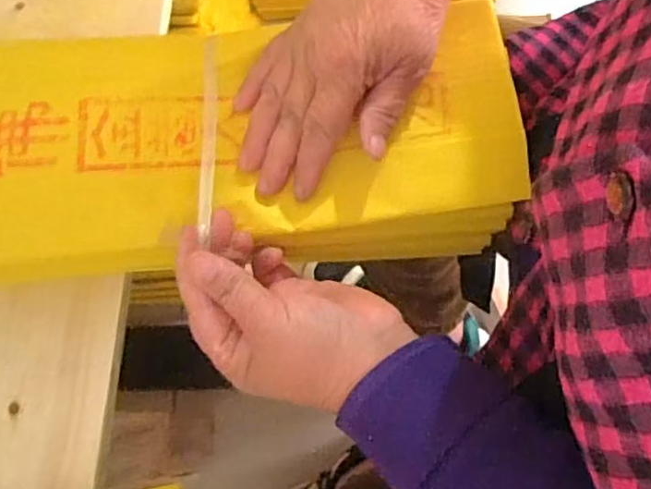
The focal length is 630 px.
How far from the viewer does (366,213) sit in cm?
35.1

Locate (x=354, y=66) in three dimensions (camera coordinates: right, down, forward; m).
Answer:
(0.015, -0.092, 0.314)

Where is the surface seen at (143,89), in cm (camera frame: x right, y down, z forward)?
(-10.3, -9.0, 36.4)

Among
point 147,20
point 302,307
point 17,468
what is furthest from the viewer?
point 147,20

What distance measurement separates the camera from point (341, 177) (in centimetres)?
35.3

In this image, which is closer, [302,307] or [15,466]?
[302,307]

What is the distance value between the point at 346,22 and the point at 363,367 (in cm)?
17.3

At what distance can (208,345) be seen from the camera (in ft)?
1.070

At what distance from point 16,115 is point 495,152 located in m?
0.266

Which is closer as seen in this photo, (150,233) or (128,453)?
(150,233)

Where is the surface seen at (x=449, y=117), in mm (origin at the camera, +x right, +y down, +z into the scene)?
(71, -72, 345)

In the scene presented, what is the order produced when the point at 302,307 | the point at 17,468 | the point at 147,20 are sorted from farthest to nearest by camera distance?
the point at 147,20 → the point at 17,468 → the point at 302,307

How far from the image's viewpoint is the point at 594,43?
0.248m

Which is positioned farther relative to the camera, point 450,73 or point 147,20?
point 147,20

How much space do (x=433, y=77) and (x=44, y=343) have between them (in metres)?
0.300

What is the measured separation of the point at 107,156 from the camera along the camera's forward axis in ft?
1.157

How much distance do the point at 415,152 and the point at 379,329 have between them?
101 mm

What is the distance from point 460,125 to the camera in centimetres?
34.4

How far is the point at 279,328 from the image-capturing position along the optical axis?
308 millimetres

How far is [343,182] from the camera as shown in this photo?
35.3 cm

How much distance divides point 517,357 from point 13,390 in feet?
1.025

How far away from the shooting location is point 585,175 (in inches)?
7.61

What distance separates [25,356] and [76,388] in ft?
0.144
